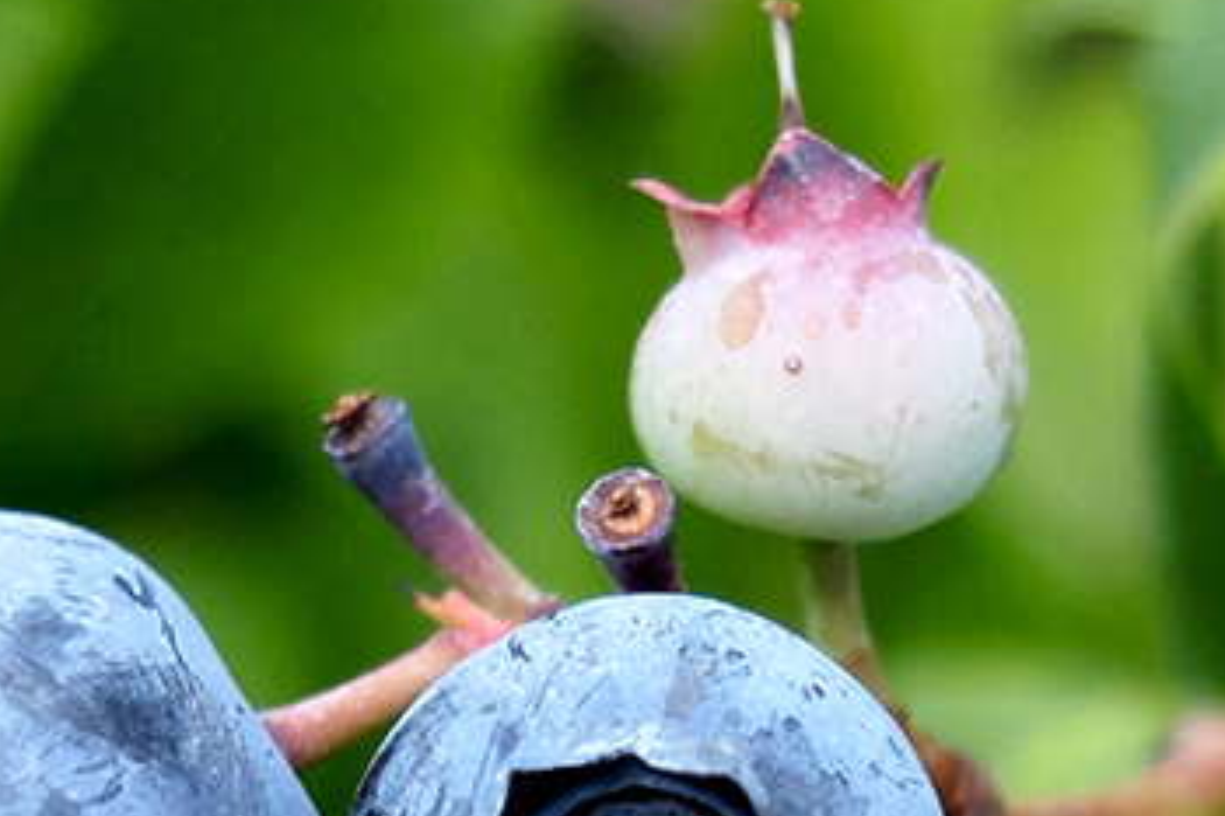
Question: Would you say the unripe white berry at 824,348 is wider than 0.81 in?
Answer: no

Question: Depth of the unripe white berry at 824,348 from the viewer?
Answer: 110 mm

